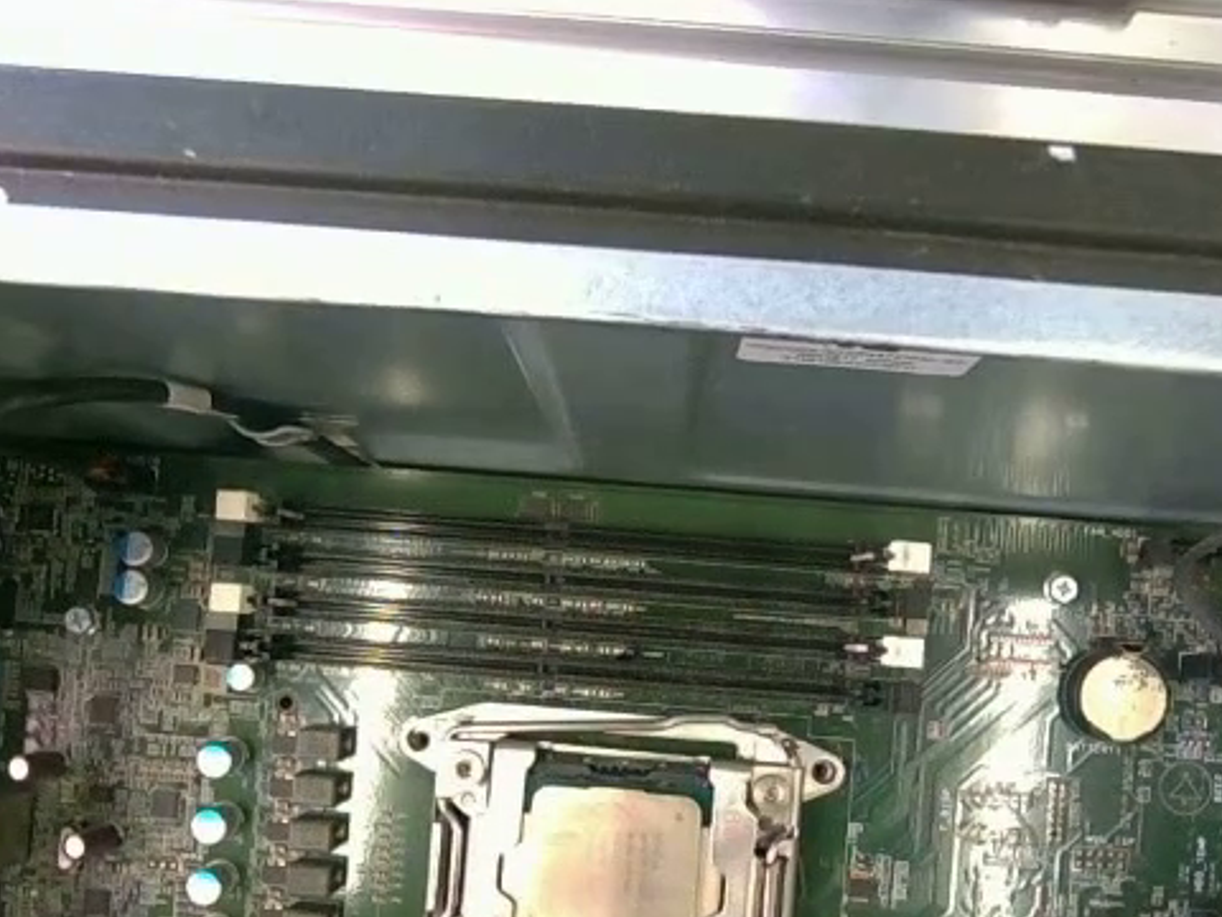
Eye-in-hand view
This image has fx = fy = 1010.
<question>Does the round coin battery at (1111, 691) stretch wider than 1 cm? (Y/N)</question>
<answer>Y</answer>
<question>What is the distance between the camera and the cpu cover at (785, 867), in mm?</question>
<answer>approx. 227 mm</answer>
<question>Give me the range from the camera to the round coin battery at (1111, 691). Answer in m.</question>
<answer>approx. 0.229 m</answer>
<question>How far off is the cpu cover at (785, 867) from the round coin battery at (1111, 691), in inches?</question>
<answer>approx. 3.3 in</answer>
